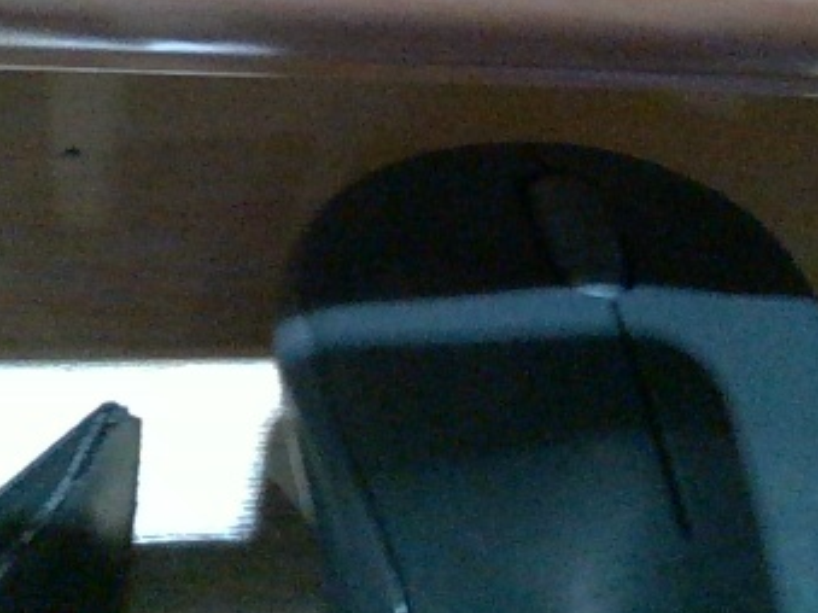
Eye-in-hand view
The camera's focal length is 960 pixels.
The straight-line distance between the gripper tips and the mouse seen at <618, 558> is 2.6 cm.
